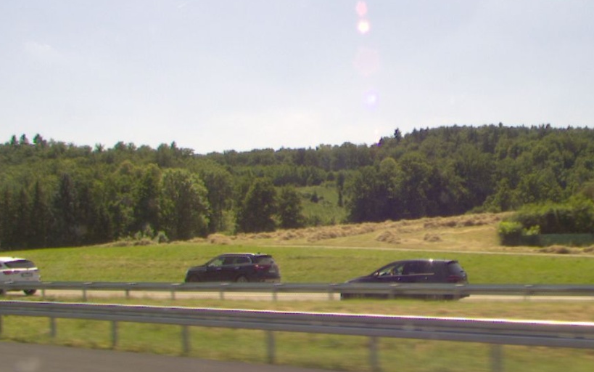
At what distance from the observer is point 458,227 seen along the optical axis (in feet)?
221

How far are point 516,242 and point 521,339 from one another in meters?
46.6

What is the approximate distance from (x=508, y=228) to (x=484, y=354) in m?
44.5

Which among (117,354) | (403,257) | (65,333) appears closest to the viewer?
(117,354)

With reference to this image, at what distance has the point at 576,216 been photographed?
55.6 m

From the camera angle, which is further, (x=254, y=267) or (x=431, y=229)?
(x=431, y=229)

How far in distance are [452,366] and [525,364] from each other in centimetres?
166

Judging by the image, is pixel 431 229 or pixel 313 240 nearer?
pixel 313 240

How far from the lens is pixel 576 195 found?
5346 centimetres

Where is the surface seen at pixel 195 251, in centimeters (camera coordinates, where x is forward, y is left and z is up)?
(5573, 761, -488)

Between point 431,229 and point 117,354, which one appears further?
point 431,229

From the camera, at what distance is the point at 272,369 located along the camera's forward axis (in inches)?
404

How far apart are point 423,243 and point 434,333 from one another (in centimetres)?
4739

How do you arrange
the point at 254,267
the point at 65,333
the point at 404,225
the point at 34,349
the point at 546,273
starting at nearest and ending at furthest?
the point at 34,349 → the point at 65,333 → the point at 254,267 → the point at 546,273 → the point at 404,225

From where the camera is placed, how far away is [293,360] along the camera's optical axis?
36.5 ft

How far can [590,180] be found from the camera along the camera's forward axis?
178 ft

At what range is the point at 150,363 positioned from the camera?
11.1 metres

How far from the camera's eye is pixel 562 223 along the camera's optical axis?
55.9 m

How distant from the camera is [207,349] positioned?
12.4 m

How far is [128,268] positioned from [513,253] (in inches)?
1131

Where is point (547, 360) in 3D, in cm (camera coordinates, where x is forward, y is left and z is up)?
(1059, -393, -260)

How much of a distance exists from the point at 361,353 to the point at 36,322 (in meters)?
11.4

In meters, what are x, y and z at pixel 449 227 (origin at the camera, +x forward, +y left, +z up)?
(67.36, -14.70, -3.75)
